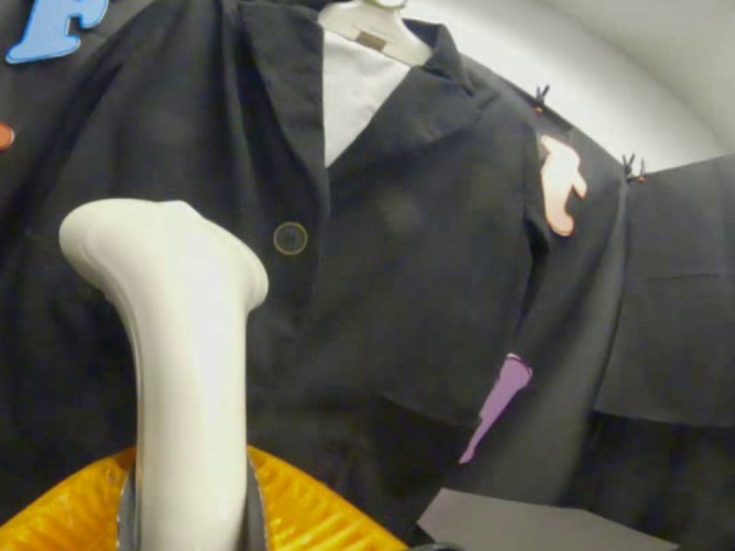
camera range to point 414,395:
289 mm
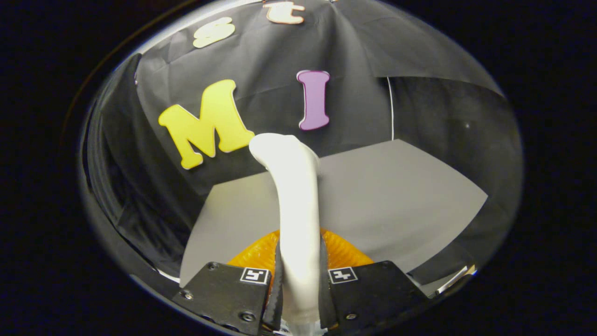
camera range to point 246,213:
255 mm
